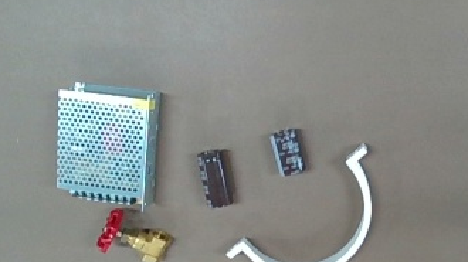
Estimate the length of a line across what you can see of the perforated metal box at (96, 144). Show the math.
Actual span: about 10.7 cm
Endpoints: (56, 142), (157, 148)
Span in pixels = sqrt((157 - 56)^2 + (148 - 142)^2) = 101 px
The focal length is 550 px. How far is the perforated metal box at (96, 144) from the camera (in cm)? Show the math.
Depth = focal length * actual span / span in pixels = 550 * 10.7 / 101 = 58.3 cm
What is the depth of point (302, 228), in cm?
63.7
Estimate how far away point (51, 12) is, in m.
0.600
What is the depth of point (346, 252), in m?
0.620
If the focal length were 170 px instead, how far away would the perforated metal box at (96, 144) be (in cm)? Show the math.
Depth = focal length * actual span / span in pixels = 170 * 10.7 / 101 = 18.0 cm
